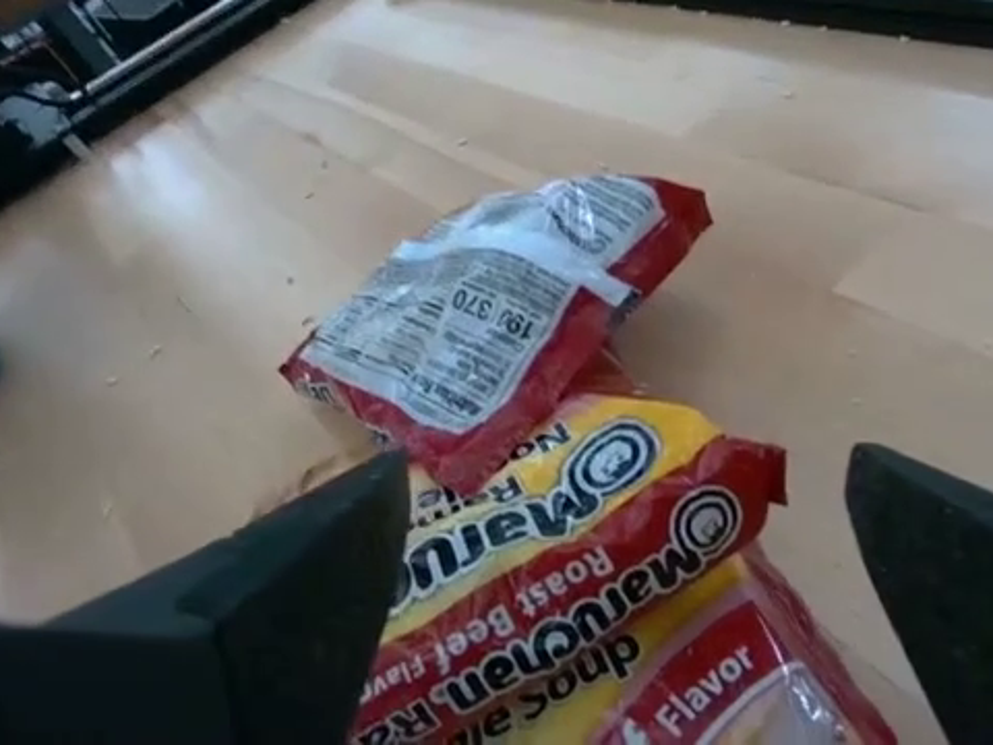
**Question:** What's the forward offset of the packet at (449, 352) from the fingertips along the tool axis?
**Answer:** Approx. 3.0 in

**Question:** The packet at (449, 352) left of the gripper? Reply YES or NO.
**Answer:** YES

